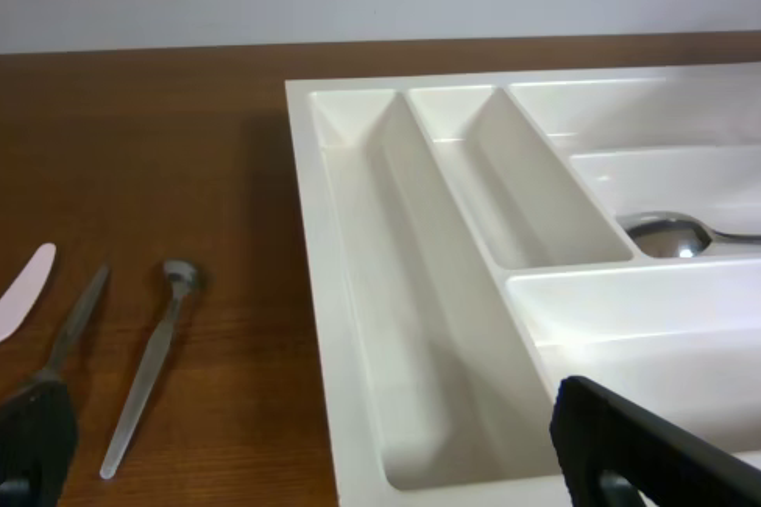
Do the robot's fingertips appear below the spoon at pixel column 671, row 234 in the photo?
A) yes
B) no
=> A
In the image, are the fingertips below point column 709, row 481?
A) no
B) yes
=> A
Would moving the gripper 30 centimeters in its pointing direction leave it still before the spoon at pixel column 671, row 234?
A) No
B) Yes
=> A
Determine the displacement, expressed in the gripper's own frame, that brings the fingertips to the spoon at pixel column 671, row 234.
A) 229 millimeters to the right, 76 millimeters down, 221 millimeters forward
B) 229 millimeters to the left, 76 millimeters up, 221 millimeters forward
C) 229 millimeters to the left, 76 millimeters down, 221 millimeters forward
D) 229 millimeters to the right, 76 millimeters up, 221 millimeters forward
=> A
